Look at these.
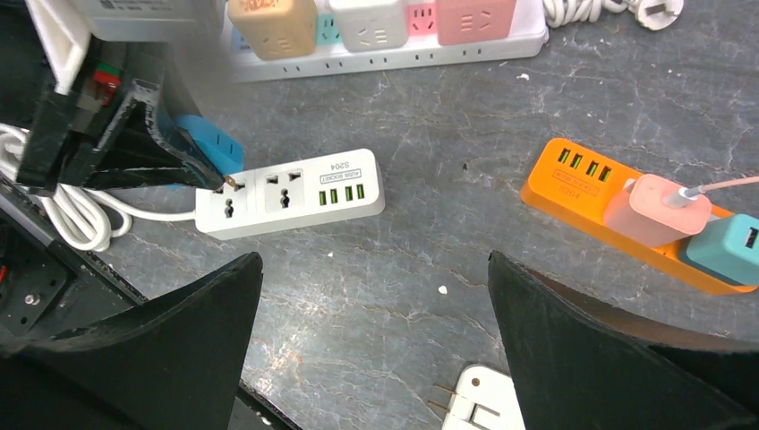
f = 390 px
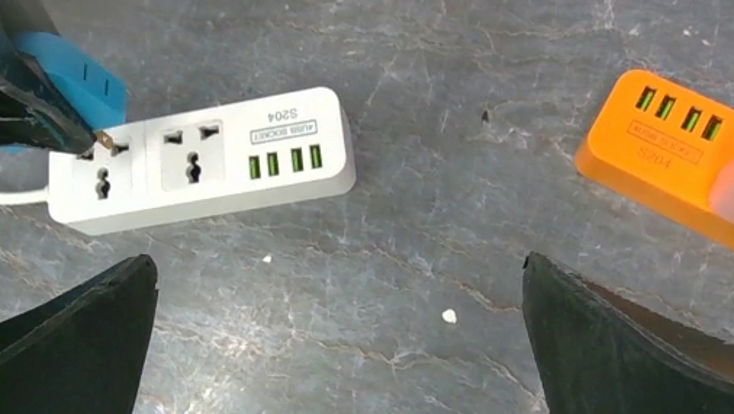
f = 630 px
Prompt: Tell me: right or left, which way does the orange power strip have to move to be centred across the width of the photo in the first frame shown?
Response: left

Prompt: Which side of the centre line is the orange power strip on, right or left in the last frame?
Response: right

